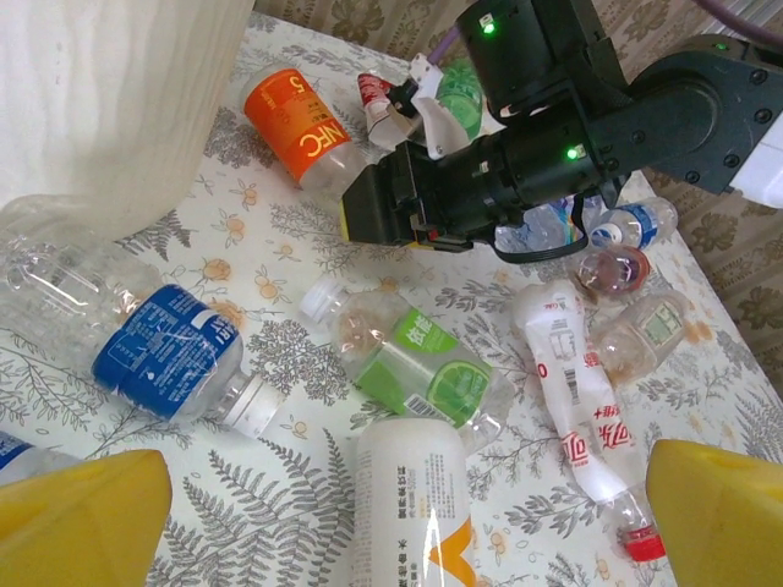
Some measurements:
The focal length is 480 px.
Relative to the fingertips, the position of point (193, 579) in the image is lower.
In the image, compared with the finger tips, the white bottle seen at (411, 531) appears lower.
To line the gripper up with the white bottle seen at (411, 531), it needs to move 0.6 cm right.
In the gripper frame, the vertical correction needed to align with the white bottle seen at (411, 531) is 14.0 cm down.
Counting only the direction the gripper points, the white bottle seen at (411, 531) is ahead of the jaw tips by 9.4 cm.
